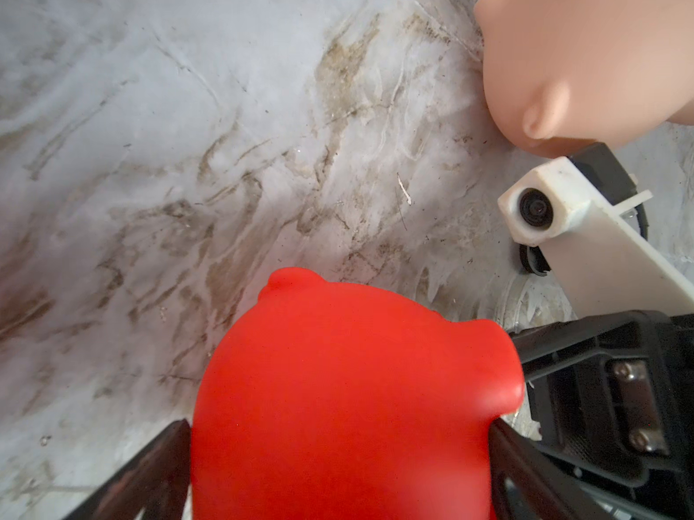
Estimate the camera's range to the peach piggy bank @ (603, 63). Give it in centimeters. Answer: 13.1 centimeters
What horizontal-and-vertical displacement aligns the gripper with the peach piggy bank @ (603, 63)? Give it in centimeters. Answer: right by 11.6 centimeters, up by 10.3 centimeters
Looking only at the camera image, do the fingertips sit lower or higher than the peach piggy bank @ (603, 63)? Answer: lower
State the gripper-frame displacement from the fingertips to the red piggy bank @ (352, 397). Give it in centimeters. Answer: right by 0.3 centimeters, up by 2.2 centimeters, back by 0.6 centimeters
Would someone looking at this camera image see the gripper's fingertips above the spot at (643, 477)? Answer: yes
